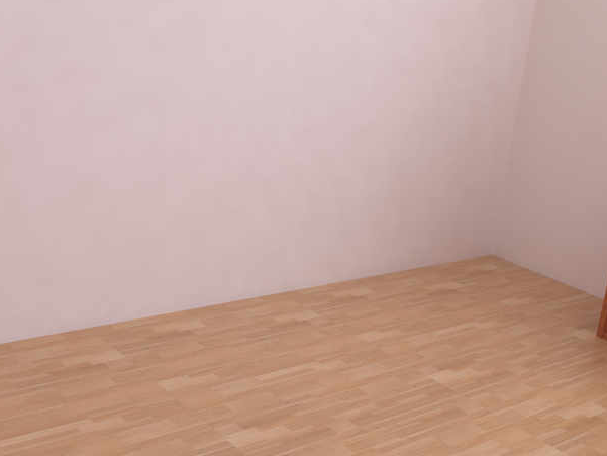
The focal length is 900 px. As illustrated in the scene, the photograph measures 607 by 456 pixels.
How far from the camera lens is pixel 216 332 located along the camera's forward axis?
3.15 metres

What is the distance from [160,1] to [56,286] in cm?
98

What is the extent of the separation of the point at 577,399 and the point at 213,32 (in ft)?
5.65

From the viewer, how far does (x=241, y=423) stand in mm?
2556

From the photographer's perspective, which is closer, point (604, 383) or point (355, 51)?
point (604, 383)

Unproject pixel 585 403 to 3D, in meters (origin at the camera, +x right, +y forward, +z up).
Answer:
(0.92, 2.89, -0.58)

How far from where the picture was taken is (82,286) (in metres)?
3.02

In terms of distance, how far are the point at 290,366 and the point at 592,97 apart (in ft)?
6.21

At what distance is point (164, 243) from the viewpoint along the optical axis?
317 cm

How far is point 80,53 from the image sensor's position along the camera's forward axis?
109 inches

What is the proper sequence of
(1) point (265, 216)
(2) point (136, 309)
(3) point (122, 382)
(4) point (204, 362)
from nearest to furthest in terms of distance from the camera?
(3) point (122, 382), (4) point (204, 362), (2) point (136, 309), (1) point (265, 216)

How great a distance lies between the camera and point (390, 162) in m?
3.75

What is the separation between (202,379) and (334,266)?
1.08m

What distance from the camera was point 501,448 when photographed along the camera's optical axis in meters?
2.56

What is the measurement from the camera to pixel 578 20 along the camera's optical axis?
3877 mm

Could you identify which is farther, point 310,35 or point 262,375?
point 310,35

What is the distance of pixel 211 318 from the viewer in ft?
10.7

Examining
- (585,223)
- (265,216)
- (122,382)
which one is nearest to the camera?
(122,382)

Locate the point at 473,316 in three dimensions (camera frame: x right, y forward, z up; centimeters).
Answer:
(68, 354, -35)

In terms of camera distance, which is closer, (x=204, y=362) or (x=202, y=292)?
(x=204, y=362)

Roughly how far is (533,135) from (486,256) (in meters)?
0.63

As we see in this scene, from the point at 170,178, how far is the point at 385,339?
0.96 metres

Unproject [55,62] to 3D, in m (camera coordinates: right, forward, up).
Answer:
(-0.74, 2.74, 0.50)
